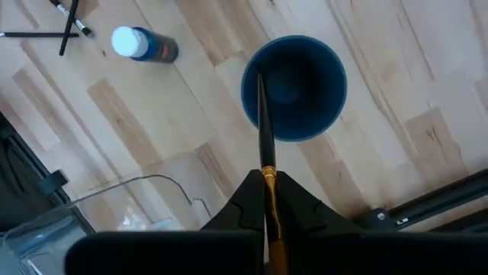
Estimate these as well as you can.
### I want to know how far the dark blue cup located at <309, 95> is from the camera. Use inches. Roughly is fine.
11

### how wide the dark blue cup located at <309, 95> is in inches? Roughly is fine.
3

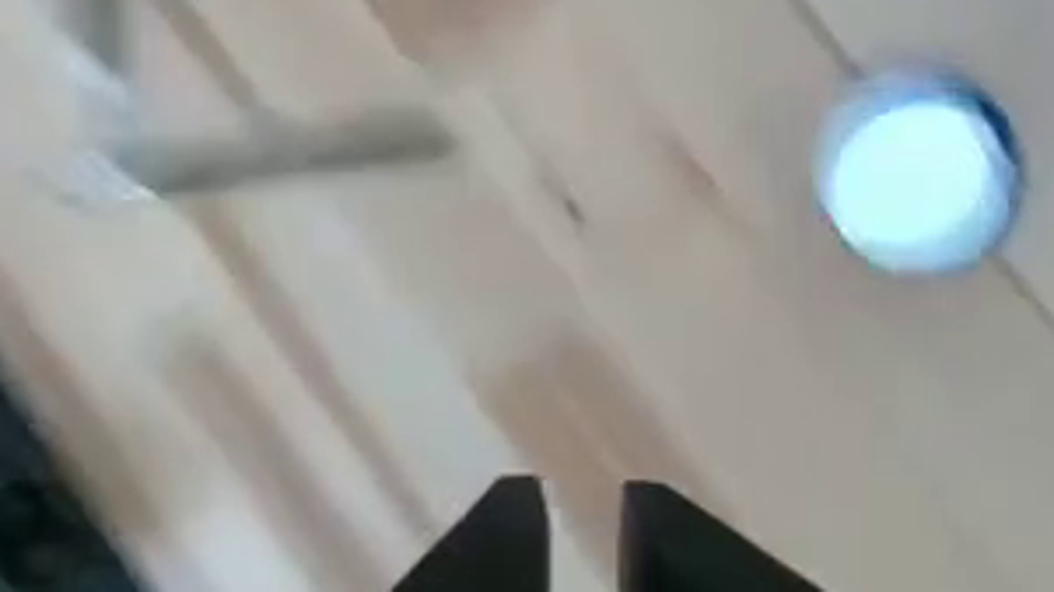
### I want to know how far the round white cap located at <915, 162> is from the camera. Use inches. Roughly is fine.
7

